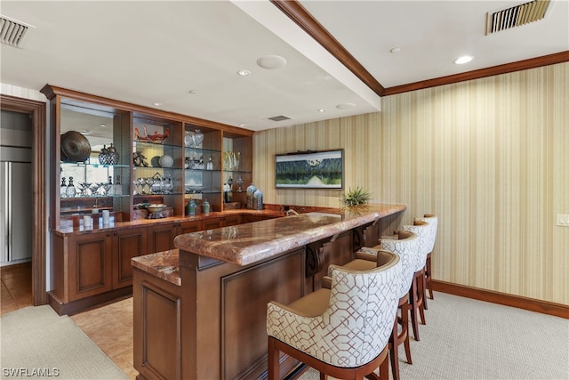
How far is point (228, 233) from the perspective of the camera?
1.54m

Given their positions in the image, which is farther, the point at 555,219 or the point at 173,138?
the point at 173,138

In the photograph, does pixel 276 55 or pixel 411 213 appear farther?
pixel 411 213

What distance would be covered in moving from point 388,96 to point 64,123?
4266 mm

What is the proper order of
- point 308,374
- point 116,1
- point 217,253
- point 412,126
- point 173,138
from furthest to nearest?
1. point 173,138
2. point 412,126
3. point 308,374
4. point 116,1
5. point 217,253

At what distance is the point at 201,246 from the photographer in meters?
1.29

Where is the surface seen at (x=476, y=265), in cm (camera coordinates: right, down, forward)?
(232, 91, 330)

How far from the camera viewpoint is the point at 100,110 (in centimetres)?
359

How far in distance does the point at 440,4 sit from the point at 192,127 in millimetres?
3907

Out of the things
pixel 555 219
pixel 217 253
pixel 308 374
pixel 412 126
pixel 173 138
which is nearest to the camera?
pixel 217 253

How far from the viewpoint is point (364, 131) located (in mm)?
4168

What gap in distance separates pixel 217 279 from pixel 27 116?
503 centimetres

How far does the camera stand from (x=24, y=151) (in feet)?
14.8

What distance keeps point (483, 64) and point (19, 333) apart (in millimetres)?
5468

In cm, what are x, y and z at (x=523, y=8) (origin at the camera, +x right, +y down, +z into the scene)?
(184, -140, 211)

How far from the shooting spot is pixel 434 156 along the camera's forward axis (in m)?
3.56

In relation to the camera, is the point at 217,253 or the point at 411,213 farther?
the point at 411,213

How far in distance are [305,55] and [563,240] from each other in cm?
323

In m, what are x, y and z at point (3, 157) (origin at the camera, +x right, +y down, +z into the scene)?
(-4.41, -0.52, 4.30)

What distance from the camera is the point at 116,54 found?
2.27 m

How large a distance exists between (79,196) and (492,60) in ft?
16.7

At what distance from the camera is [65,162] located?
3262 millimetres

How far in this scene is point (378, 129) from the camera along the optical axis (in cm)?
404
